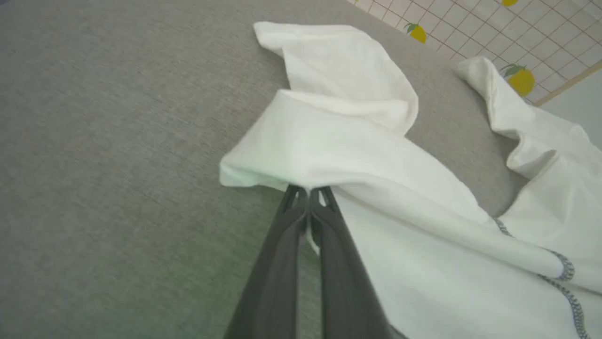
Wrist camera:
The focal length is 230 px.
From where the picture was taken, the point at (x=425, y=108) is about 20.3 centimetres away.
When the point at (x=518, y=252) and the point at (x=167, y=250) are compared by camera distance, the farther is the point at (x=518, y=252).
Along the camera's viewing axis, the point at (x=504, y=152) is 20.8 centimetres out.
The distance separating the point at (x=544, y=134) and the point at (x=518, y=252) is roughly 16.9 centimetres.
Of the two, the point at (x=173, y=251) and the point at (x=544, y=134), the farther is the point at (x=544, y=134).
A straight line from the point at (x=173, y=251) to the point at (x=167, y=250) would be 0.3 centimetres long.
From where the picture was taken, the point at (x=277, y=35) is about 18.9 centimetres away.
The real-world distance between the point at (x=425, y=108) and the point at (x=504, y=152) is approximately 8.8 centimetres.
